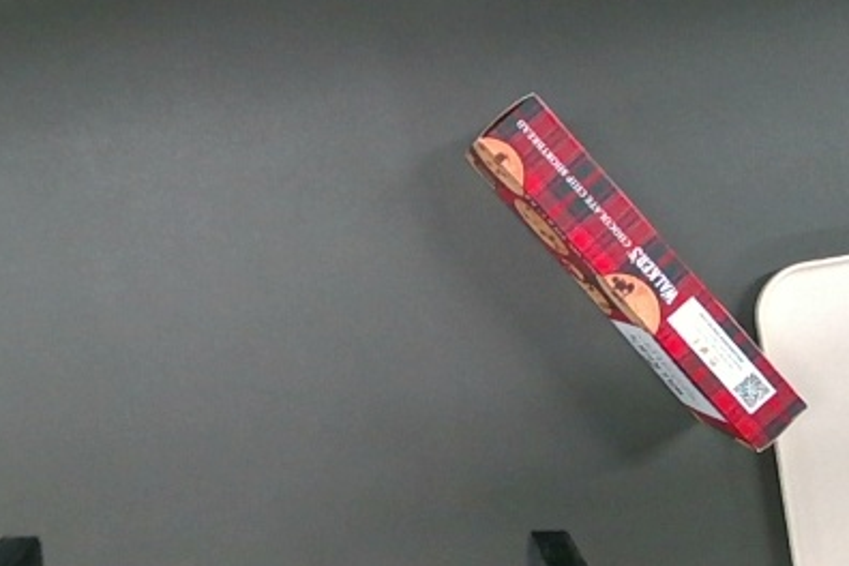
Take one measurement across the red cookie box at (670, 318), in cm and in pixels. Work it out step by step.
Physical size ≈ 23.1 cm
Edges: (495, 119), (774, 436)
Size in pixels = √((774 − 495)² + (436 − 119)²) = 422 px
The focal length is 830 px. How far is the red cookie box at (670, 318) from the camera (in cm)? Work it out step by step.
Depth = focal length × physical size ÷ size in pixels = 830 × 23.1 ÷ 422 = 45.4 cm
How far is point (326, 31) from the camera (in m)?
0.551
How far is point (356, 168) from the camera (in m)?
0.556
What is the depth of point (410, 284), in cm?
55.7
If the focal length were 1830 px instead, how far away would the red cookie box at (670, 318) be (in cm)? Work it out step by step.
Depth = focal length × physical size ÷ size in pixels = 1830 × 23.1 ÷ 422 = 100.2 cm
